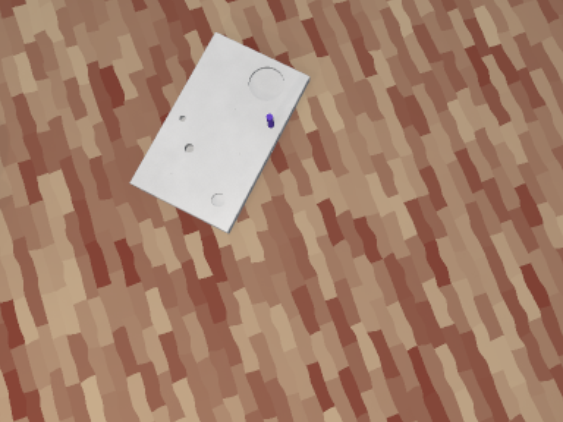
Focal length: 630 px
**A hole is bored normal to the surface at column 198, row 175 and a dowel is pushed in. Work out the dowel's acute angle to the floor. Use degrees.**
90

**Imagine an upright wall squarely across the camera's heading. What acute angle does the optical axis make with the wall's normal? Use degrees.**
81

